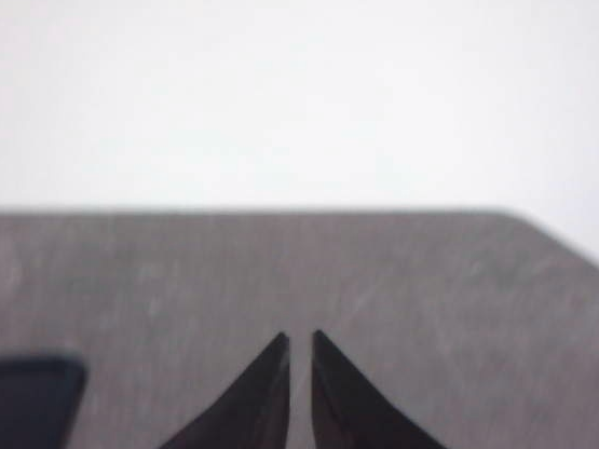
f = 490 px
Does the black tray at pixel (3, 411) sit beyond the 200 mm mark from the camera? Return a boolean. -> true
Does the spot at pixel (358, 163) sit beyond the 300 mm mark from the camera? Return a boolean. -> true
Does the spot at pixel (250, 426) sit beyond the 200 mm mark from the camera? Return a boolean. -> false
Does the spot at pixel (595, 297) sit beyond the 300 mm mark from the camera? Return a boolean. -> true
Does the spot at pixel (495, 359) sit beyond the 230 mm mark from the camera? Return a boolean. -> true
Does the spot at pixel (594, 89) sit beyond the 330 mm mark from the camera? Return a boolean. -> true
